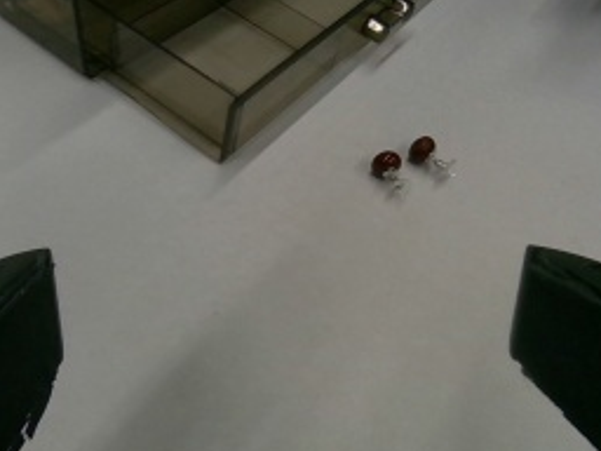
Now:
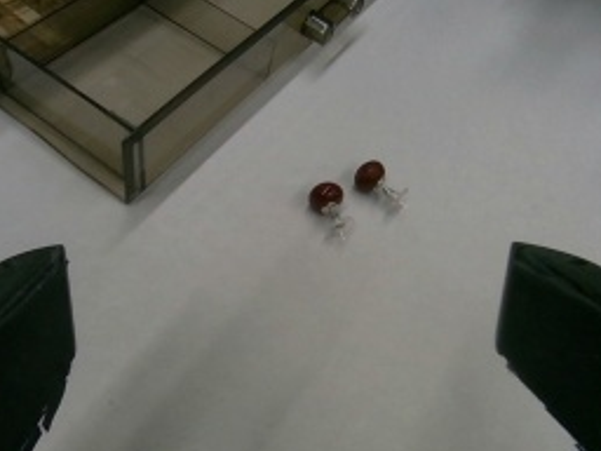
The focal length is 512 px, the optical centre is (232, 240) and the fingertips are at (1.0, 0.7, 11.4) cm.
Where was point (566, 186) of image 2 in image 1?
[590, 169]
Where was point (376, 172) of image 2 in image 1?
[428, 146]
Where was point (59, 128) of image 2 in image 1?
[161, 101]
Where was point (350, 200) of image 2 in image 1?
[407, 168]
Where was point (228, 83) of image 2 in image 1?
[301, 71]
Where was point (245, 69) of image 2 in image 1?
[313, 60]
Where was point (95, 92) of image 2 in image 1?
[201, 66]
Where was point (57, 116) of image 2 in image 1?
[158, 91]
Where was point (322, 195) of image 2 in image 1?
[383, 162]
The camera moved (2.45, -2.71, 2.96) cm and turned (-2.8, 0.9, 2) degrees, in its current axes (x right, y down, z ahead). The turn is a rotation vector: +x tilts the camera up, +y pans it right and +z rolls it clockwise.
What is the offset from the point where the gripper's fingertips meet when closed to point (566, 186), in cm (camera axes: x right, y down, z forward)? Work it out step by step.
Match in image 1: (590, 169)
Lens distortion: small
Corrected for the turn = (590, 169) rotated by (2.8, -0.9, -2) degrees = (578, 132)
Disparity in y = 132 - 186 = -54 px
Pixels from centre = 132 - 240 = -108 px
Depth = (focal length * move down - pixels from centre * move ahead) / disparity = (512 * (-2.71) - (-108) * 2.96) / (-54) = (-1387.52 - (-319.68)) / (-54) = -1067.84 / (-54) = 19.8 cm
Right of the camera ~ 13.1 cm
Down from the camera ~ -2.1 cm
Offset = (right, down, depth) - fingertips = (13.1, -2.1, 19.8) - (1.0, 0.7, 11.4) = (12.1, -2.8, 8.4) cm
Between the fingers? no
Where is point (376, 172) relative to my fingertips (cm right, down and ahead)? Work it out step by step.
Match in image 1: (428, 146)
Lens distortion: small
Corrected for the turn = (428, 146) rotated by (2.8, -0.9, -2) degrees = (417, 114)
Disparity in y = 114 - 172 = -58 px
Pixels from centre = 114 - 240 = -126 px
Depth = (focal length * move down - pixels from centre * move ahead) / disparity = (512 * (-2.71) - (-126) * 2.96) / (-58) = (-1387.52 - (-372.96)) / (-58) = -1014.56 / (-58) = 17.5 cm
Right of the camera = (x - centre x) * depth / focal length = (376 - 232) * 17.5 / 512 = 4.9 cm
Down from the camera = (y - centre y) * depth / focal length = (172 - 240) * 17.5 / 512 = -2.3 cm
Offset = (right, down, depth) - fingertips = (4.9, -2.3, 17.5) - (1.0, 0.7, 11.4) = (3.9, -3.0, 6.1) cm
Between the fingers? no
